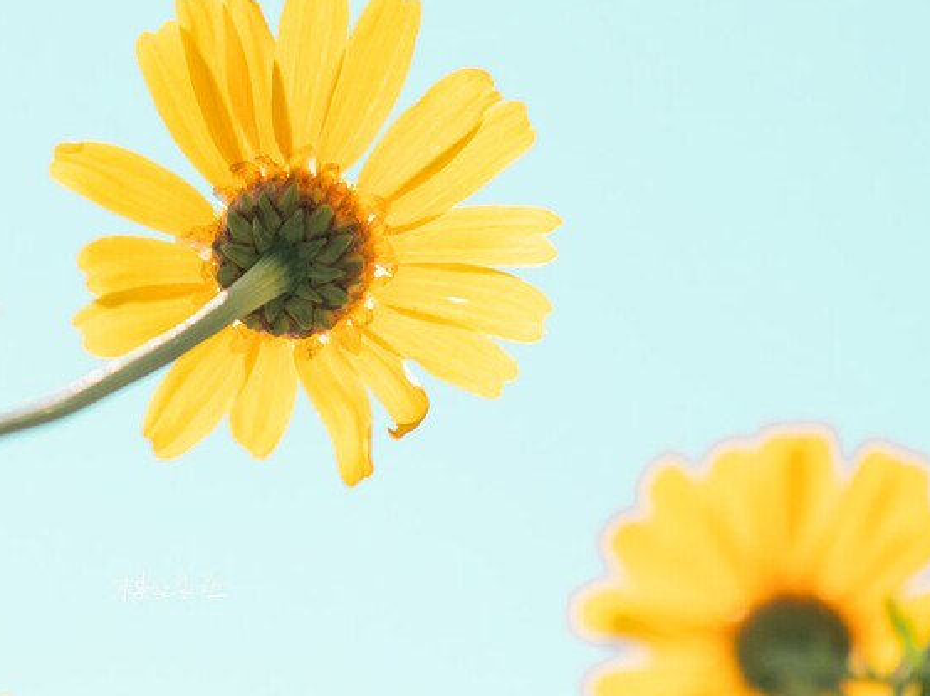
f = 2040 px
1. How wide is the flower center disc near <304, 244>, so I know how far to open the claw, in mm?
18 mm
2. Find the distance between the yellow flower near <309, 217> and the flower center disc near <304, 244>. [mm]
3 mm
